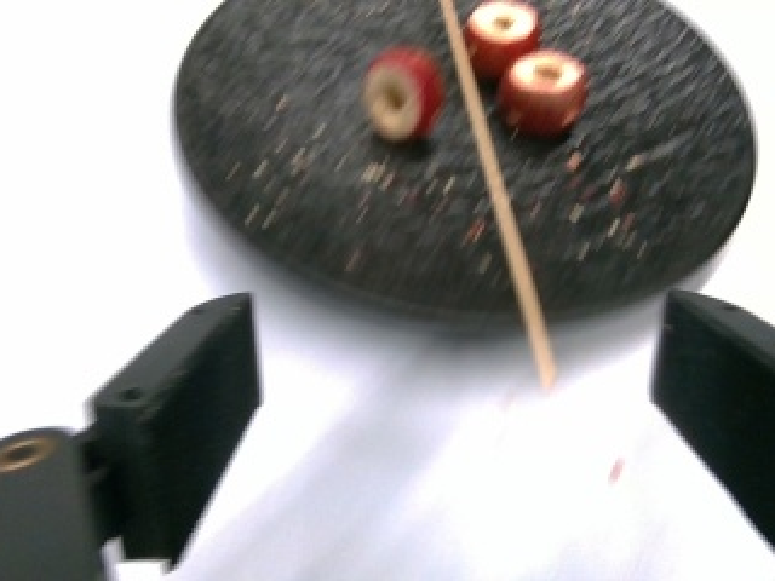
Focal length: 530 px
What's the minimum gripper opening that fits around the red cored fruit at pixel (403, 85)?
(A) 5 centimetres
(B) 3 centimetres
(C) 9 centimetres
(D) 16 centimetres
(B)
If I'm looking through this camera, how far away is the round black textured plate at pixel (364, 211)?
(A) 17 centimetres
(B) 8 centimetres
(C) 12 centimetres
(A)
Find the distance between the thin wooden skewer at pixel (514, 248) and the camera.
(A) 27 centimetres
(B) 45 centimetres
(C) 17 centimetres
(C)
